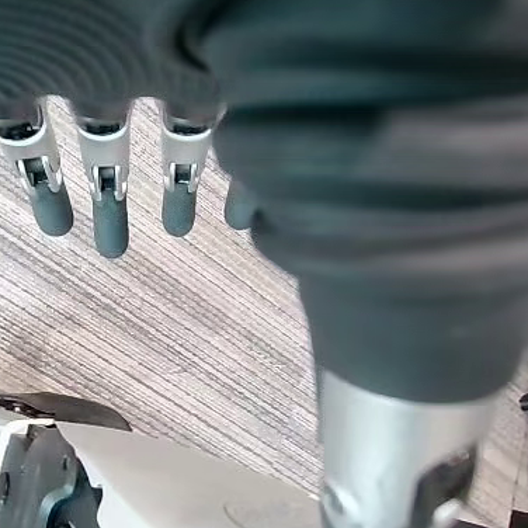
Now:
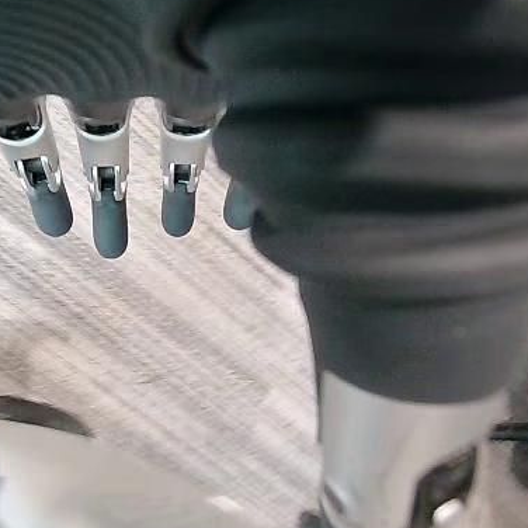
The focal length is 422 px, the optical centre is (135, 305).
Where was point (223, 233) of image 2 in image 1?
hidden
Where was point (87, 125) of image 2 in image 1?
on the gripper
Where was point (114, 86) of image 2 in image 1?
on the gripper
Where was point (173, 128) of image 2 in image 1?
on the gripper
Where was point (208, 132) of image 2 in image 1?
on the gripper
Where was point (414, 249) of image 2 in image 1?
on the gripper
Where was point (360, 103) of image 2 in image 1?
on the gripper
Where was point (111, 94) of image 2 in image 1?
on the gripper
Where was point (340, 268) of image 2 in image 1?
on the gripper
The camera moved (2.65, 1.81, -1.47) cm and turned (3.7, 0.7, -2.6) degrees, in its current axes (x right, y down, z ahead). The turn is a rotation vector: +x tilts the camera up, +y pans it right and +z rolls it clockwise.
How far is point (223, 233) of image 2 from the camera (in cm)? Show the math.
In image 1: hidden, so can't triangulate
Estimated depth ~ 53.2 cm
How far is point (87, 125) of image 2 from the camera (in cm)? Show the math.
In image 1: it moves with the camera, so can't triangulate
Estimated depth ~ 11.3 cm
